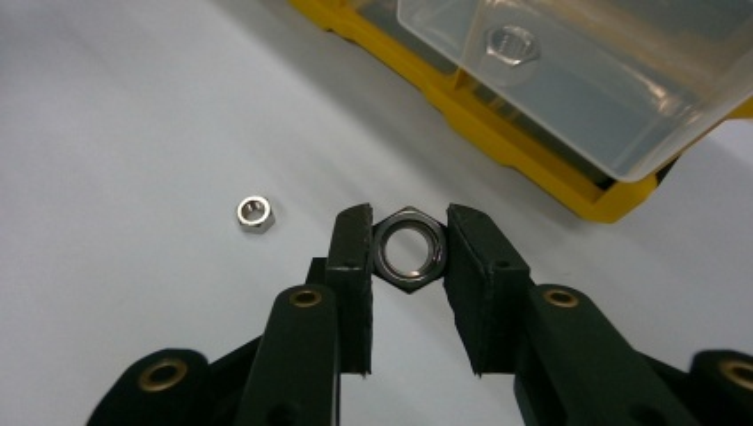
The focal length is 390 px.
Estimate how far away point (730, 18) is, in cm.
14.9
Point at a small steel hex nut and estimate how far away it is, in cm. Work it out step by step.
Location: (254, 213)
Endpoints: (249, 197), (260, 233)
Size in pixels = sqrt((260 - 249)^2 + (233 - 197)^2) = 38 px
Actual size ≈ 2.5 cm
Depth = focal length * actual size / size in pixels = 390 * 2.5 / 38 = 25.7 cm
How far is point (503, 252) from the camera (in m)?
0.071
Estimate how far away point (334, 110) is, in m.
0.291
